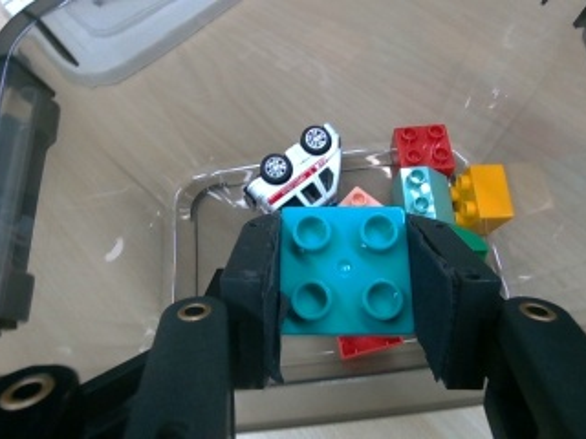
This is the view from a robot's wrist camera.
the spot at pixel [467, 202] z distance from camera: 21.4 centimeters.
depth to the spot at pixel [489, 256]: 23.2 centimeters.
the spot at pixel [251, 130] depth (from camera): 28.0 centimeters.
the spot at pixel [546, 353] depth from viewpoint: 5.5 centimeters.
the spot at pixel [308, 24] observed depth: 31.3 centimeters.
nearest to cam (the spot at pixel [510, 123]|the spot at pixel [555, 333]): The spot at pixel [555, 333].
the spot at pixel [546, 353] to the spot at pixel [308, 24] straight line: 31.2 centimeters.
